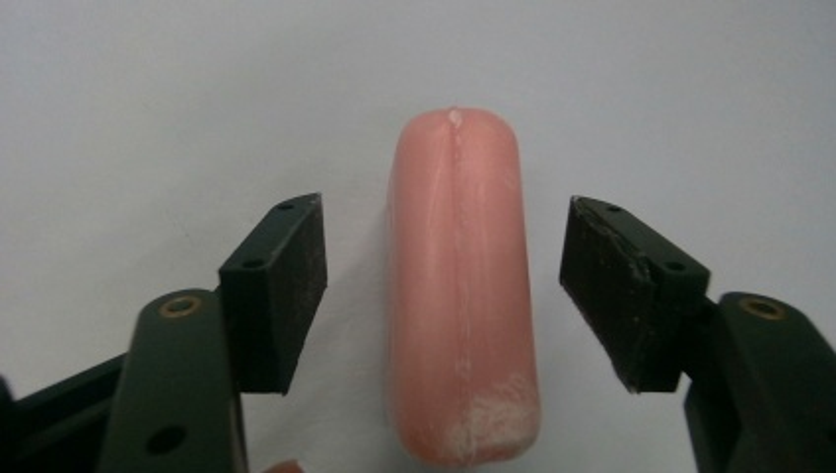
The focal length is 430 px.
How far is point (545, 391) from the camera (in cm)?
13.2
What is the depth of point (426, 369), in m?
0.081
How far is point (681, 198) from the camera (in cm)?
15.7
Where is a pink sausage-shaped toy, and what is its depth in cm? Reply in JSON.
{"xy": [462, 377], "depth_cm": 8.0}
